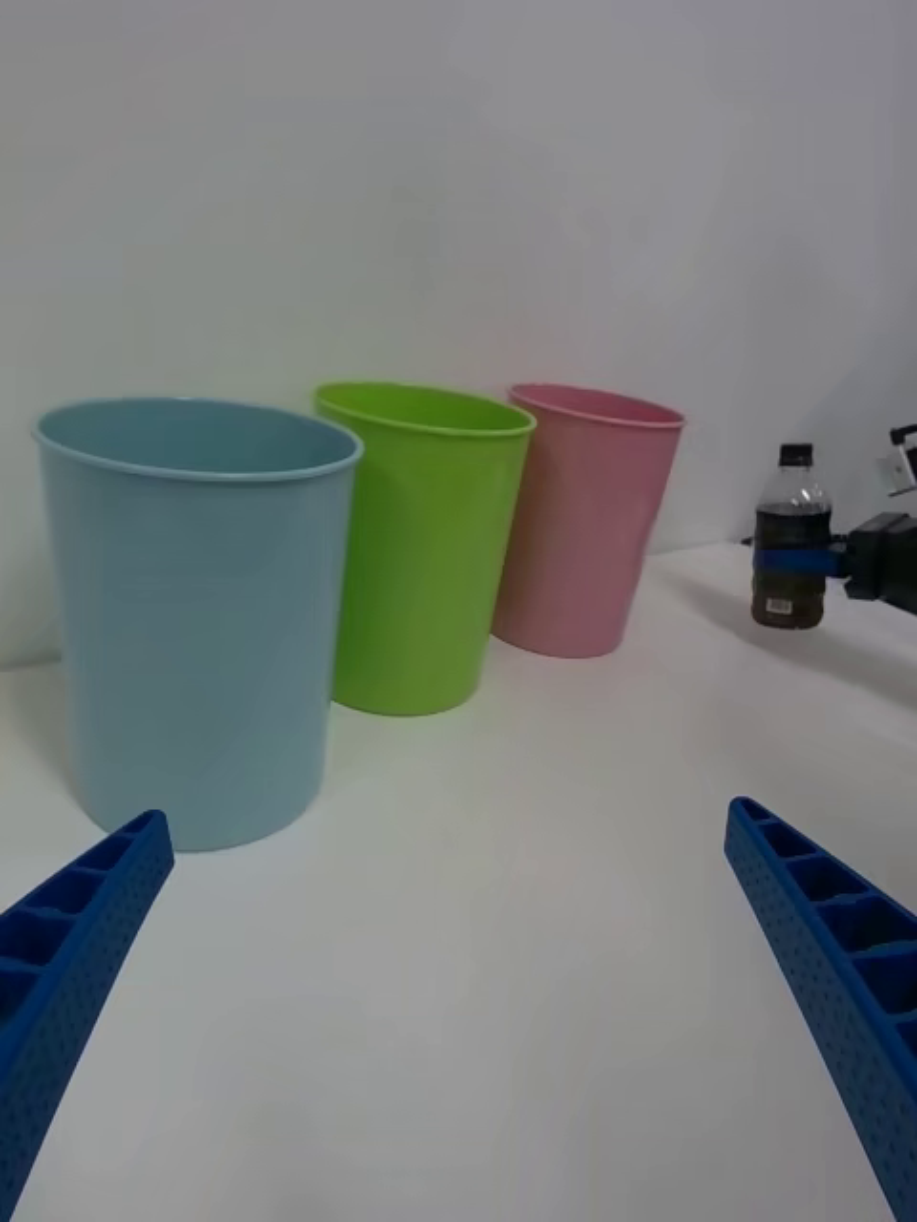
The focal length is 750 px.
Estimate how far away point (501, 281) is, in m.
0.619
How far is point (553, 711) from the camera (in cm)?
57.0
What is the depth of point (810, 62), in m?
0.713
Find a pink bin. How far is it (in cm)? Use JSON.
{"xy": [593, 485], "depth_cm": 58.1}
